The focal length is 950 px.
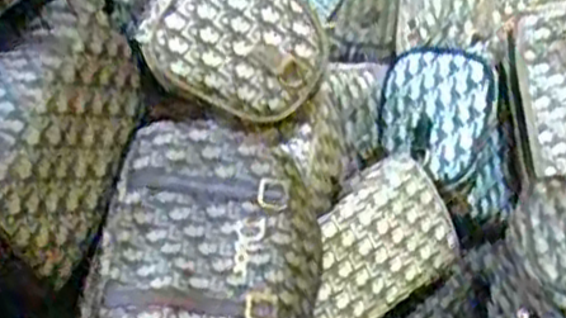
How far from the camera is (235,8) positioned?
778 mm

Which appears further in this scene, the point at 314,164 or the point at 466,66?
the point at 466,66

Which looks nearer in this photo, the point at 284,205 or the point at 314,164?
the point at 284,205

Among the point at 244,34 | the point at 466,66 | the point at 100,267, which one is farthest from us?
the point at 466,66

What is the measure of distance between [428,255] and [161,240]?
26.0 centimetres

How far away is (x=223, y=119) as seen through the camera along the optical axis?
0.793 metres

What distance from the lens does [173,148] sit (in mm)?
759

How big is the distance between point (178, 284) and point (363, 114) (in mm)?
459

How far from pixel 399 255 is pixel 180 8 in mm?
282

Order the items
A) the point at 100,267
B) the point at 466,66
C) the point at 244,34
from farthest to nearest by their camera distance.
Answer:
1. the point at 466,66
2. the point at 244,34
3. the point at 100,267

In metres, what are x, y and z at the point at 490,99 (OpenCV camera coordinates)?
(0.203, -0.058, 0.919)

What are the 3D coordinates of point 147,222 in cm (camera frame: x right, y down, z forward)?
(-10.2, 4.8, 72.0)

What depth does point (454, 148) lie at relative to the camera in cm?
91.6

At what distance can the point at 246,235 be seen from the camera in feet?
2.374

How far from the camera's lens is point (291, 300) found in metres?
0.679

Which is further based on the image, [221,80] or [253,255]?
[221,80]

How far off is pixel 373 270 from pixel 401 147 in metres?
0.176

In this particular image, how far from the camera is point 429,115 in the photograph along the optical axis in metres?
0.930

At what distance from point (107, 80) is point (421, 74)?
1.123 ft

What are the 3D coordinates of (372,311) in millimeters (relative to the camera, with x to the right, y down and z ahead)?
(77, 130, 804)

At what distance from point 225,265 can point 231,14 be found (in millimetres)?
210

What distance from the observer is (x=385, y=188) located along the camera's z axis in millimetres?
845

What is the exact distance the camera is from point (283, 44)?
30.76 inches
